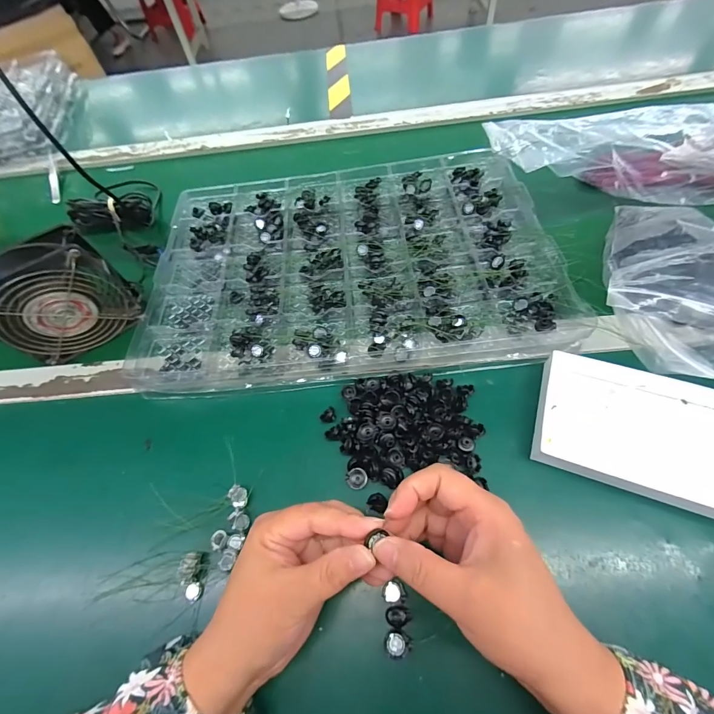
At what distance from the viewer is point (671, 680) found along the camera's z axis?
0.573 ft

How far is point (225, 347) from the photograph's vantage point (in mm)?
367

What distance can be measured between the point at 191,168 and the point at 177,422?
0.470 meters

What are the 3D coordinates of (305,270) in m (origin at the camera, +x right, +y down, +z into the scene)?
(-0.060, -0.101, 0.414)

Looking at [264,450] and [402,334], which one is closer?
[264,450]

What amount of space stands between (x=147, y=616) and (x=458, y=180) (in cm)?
55.9

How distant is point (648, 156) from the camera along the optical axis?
0.462 meters

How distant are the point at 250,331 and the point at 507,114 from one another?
1.811 feet

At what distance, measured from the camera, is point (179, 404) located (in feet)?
1.186

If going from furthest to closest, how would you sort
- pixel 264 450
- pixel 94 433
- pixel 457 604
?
pixel 94 433 > pixel 264 450 > pixel 457 604

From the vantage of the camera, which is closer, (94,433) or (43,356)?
(94,433)

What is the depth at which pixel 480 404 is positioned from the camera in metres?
0.331

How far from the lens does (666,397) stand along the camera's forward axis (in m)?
0.318

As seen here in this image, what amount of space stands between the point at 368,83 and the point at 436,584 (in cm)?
263.5

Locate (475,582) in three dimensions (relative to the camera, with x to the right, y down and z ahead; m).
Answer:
(0.058, 0.111, 0.176)

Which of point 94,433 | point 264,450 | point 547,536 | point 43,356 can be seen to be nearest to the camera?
point 547,536

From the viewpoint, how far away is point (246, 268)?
16.49 inches

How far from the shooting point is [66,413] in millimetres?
368

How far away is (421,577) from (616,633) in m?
0.176

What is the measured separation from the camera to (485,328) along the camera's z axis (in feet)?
1.171

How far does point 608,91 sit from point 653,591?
718mm

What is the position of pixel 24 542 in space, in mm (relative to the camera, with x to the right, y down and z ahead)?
(-310, 172, 332)

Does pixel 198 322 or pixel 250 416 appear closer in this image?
pixel 250 416
